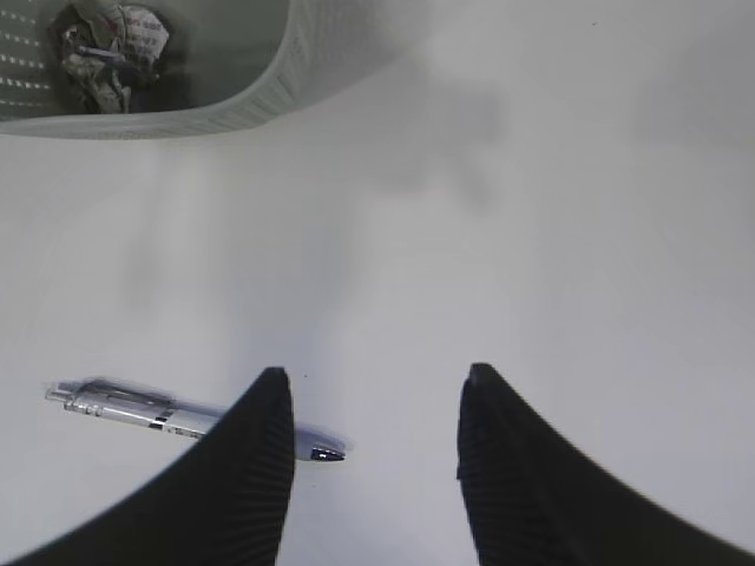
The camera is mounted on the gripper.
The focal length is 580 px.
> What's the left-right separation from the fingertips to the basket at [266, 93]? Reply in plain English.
It comes to 0.035 meters to the left.
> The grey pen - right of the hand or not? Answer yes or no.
no
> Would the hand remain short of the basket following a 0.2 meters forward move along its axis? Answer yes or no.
no
